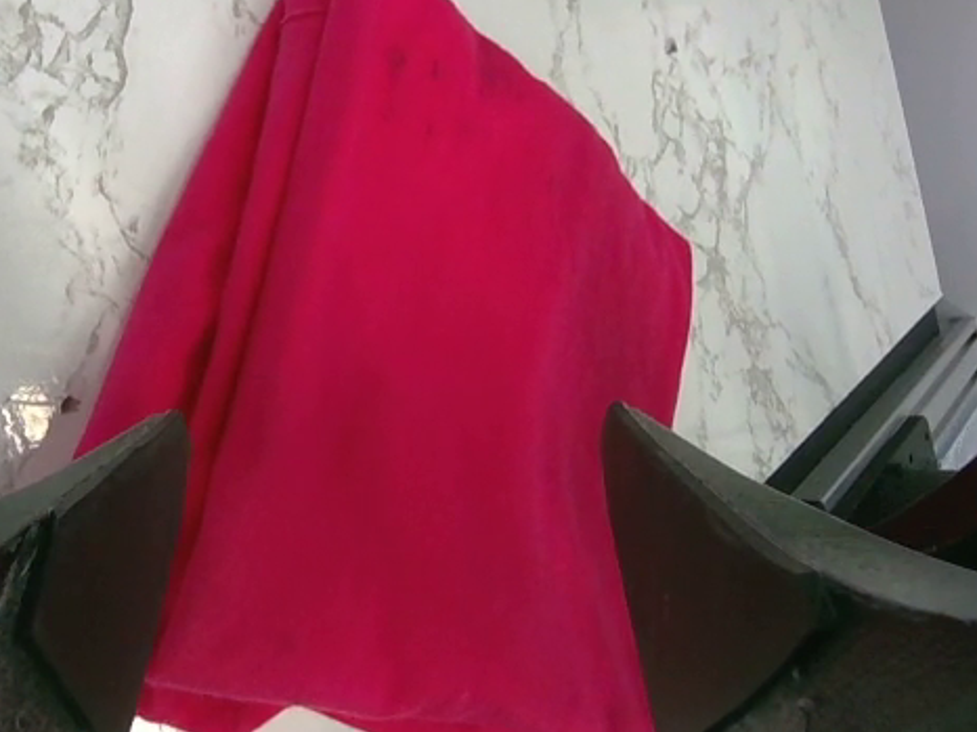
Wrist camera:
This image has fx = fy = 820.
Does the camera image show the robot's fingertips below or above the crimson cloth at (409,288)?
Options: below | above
below
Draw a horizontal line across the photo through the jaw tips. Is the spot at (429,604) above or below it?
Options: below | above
below
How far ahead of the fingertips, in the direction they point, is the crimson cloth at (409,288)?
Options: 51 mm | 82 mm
82 mm
